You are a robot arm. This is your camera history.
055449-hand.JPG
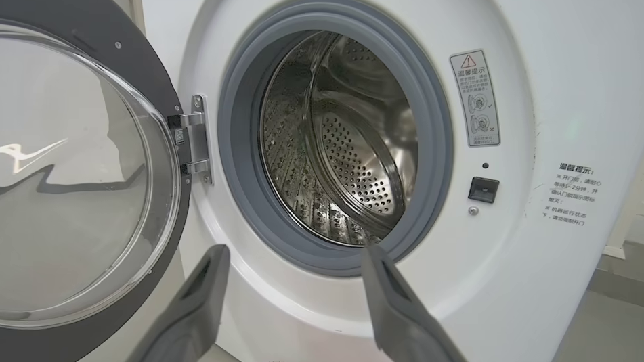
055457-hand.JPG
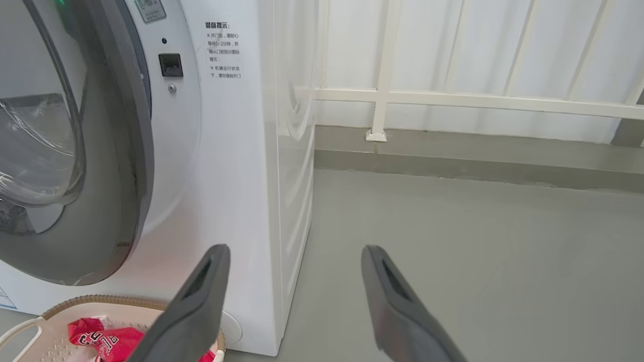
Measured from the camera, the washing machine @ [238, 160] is 0.337 m away.
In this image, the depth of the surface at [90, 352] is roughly 0.432 m.
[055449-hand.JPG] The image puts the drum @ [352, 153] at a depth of 0.762 m.
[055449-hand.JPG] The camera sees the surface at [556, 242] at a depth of 0.287 m.
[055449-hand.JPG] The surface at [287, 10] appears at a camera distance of 0.374 m.
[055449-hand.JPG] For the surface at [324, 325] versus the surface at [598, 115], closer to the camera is the surface at [598, 115].
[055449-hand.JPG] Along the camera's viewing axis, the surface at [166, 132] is 0.460 m out.
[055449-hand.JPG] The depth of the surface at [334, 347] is 0.456 m.
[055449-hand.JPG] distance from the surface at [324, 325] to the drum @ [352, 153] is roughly 0.407 m
